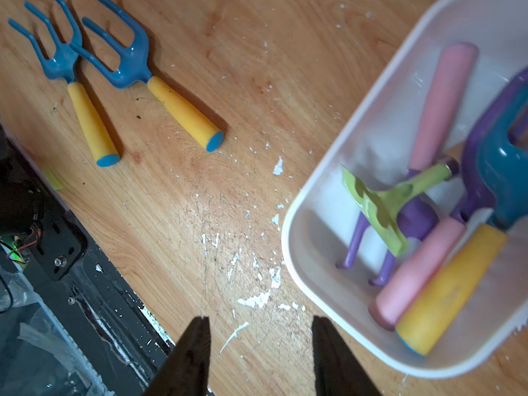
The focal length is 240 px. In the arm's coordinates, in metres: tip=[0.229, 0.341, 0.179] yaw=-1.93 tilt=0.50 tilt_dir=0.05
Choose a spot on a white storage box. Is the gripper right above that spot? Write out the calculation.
White storage box: at (512, 18)
Spot straight below the gripper: (294, 265)
Offset right in the image ~ 0.153 m
Offset up in the image ~ 0.171 m
Image right, in the arm's axes = (cos(yaw), sin(yaw)) = (cos(-1.93), sin(-1.93)) = (-0.352, -0.936)
Image up, in the arm's axes = (-sin(yaw), cos(yaw)) = (0.936, -0.352)
Move = offset right * image right + offset up * image up = 0.153 * (-0.352, -0.936) + 0.171 * (0.936, -0.352) = (0.106, -0.203) m
New position = tip + move = (0.229, 0.341) + (0.106, -0.203) = (0.335, 0.138) m
Distance to move = sqrt(0.106**2 + (-0.203)**2) = 0.229 m
Lined up (within 0.02 m)? 0.229 >= 0.02, so no
